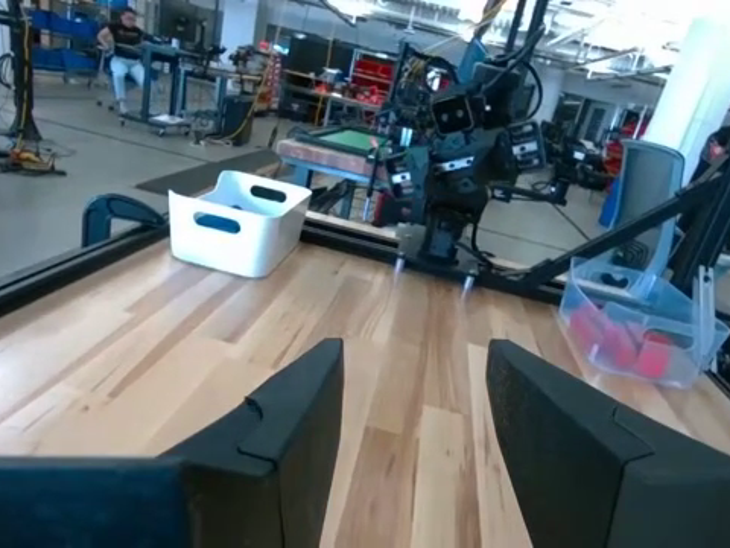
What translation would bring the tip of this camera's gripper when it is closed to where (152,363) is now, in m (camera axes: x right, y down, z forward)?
(-0.186, 0.053, 0.296)

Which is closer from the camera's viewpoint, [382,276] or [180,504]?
[180,504]

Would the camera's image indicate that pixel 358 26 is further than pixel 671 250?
Yes

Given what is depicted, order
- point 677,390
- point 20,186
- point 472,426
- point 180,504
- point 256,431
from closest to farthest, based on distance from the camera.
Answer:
1. point 180,504
2. point 256,431
3. point 472,426
4. point 677,390
5. point 20,186

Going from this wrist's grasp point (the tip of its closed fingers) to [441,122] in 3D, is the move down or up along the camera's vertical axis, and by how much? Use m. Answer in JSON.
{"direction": "up", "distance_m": 0.212}

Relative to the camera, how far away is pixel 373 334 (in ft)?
1.73

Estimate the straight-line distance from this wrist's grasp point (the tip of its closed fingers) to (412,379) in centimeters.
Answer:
36.4

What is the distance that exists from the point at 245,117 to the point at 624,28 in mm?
3402

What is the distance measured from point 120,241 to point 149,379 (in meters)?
0.27

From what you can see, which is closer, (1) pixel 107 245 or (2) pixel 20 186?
(1) pixel 107 245

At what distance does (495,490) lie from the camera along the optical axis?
1.141 feet

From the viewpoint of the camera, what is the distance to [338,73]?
449.9 centimetres

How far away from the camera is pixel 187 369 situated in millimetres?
407

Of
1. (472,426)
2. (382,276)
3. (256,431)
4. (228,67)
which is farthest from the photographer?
(228,67)

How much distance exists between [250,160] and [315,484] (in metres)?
5.06

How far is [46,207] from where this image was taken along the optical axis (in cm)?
304.9

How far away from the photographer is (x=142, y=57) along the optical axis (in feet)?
15.11

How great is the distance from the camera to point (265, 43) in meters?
4.56

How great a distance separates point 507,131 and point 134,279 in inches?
17.96

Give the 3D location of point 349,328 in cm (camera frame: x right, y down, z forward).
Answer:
(-1.7, 5.8, 53.3)

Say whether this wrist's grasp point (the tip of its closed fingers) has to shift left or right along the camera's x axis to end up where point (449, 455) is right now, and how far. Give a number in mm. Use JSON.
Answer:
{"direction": "right", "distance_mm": 51}

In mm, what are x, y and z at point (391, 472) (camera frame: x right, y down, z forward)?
(19, 140, 346)

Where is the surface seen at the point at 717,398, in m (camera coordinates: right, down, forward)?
(0.405, 0.143, 0.548)

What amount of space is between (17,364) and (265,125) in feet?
15.94

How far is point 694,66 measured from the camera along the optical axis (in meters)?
2.99

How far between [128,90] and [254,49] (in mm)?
1594

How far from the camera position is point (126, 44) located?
451.8 centimetres
